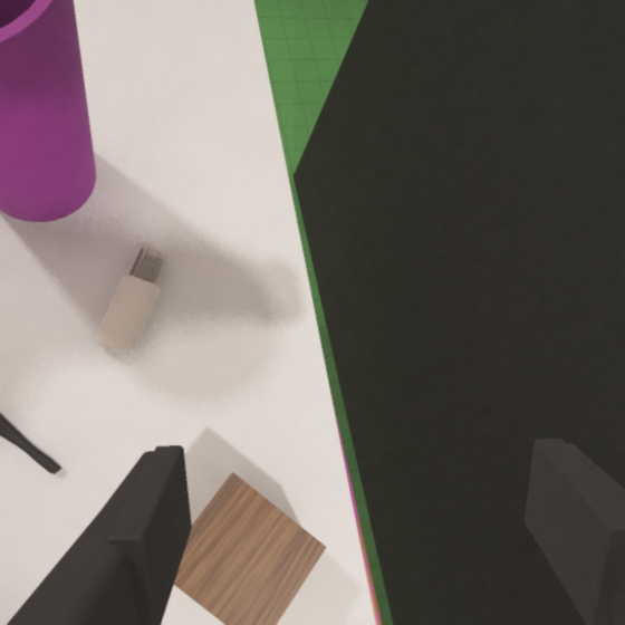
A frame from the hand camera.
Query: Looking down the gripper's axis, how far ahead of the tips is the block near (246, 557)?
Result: 1.9 in.
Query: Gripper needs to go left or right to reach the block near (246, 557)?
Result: Left.
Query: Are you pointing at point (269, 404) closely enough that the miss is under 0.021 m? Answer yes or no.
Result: No.
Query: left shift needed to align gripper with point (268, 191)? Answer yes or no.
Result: Yes.
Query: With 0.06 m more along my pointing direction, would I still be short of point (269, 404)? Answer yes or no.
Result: Yes.
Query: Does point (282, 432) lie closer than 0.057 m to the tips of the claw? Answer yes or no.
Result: No.
